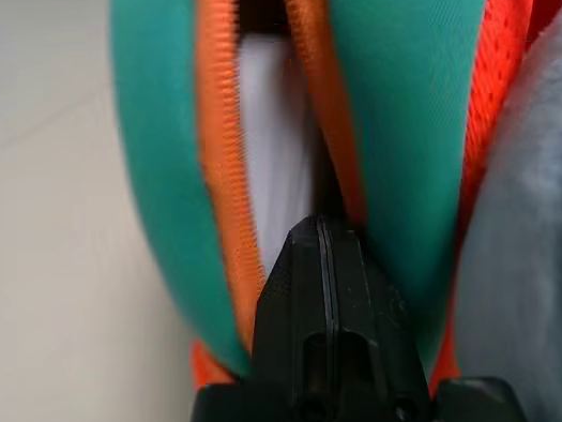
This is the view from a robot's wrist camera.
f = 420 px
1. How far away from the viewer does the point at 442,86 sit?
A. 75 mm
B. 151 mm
A
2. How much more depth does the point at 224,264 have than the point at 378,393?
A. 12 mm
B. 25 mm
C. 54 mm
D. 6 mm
B
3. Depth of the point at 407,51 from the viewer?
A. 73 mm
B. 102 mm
A
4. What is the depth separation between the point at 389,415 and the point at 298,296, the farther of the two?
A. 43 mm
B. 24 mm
B
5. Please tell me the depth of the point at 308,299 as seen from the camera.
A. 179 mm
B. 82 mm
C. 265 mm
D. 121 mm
B
